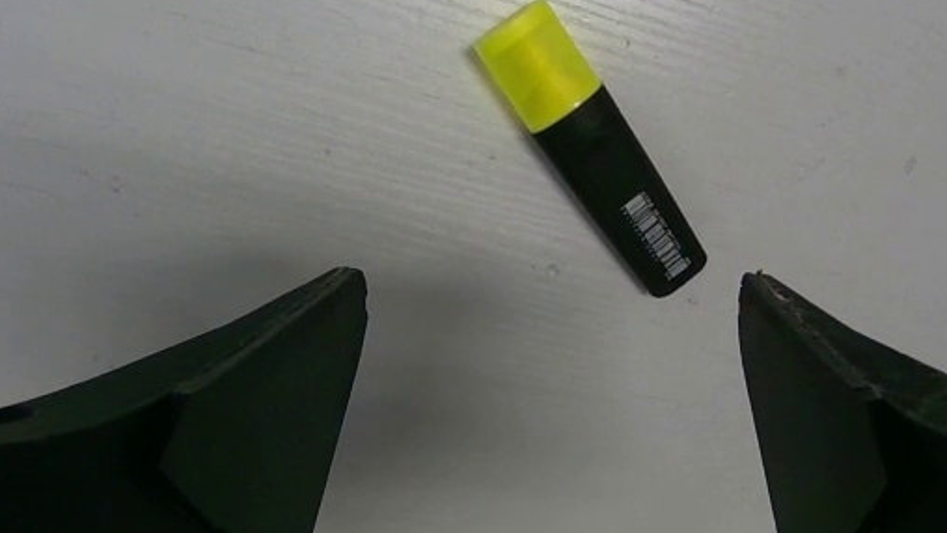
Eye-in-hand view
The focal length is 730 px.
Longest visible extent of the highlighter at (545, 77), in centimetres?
10
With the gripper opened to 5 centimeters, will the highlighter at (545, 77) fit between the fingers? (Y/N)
Y
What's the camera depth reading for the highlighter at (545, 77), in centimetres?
22
